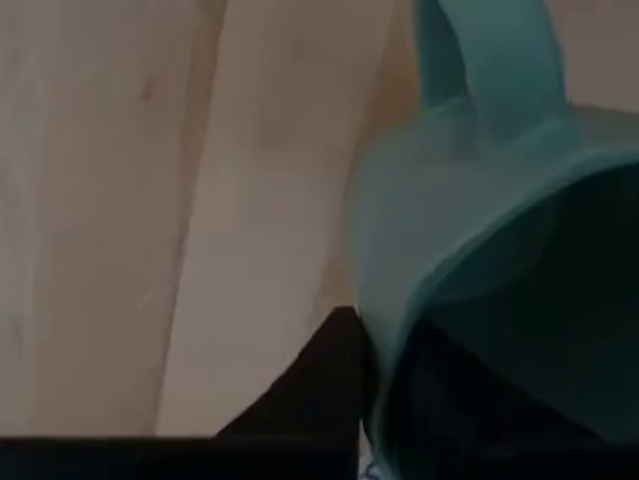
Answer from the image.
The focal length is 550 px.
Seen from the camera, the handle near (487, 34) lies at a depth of 3.4 in.
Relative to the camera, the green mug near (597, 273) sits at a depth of 5.8 in.
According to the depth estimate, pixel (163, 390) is 8.1 in from the camera.
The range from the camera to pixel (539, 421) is 2.5 in.
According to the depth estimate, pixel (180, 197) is 7.0 in from the camera.
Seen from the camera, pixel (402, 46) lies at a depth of 6.5 in.
